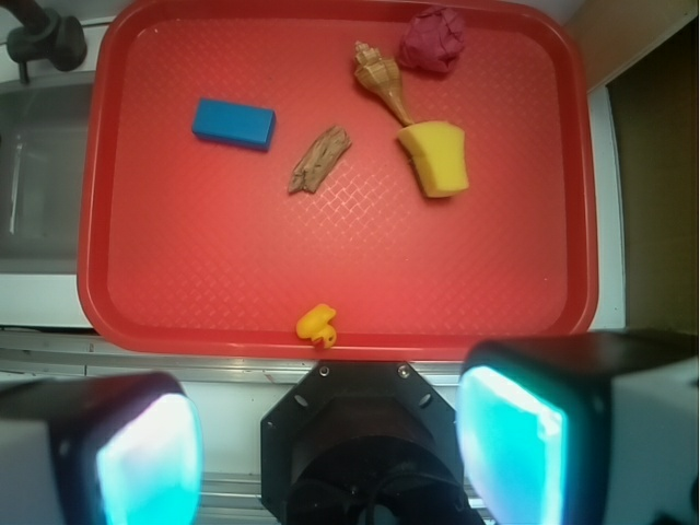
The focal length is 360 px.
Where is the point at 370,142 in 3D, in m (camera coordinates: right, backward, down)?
(0.031, -0.290, -0.101)

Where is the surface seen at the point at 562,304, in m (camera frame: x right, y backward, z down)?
(0.190, -0.289, 0.030)

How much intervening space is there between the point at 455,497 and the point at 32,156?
15.77 inches

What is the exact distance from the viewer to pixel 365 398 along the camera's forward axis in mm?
256

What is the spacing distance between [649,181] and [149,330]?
1.386ft

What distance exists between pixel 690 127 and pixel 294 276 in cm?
32.2

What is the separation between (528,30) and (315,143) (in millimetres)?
219

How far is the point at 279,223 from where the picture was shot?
28.4cm

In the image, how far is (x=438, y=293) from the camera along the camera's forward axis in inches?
11.26

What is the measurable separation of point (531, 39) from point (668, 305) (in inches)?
9.99

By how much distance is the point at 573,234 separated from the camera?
288 mm

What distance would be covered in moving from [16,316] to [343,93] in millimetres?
323

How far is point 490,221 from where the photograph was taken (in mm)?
291

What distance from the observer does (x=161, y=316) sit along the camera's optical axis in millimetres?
277

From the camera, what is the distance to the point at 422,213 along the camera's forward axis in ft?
0.948

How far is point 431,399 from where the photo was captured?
0.262 meters

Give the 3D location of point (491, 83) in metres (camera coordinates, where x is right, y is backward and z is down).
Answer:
(0.136, -0.298, -0.157)

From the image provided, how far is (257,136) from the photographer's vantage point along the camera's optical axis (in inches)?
10.79
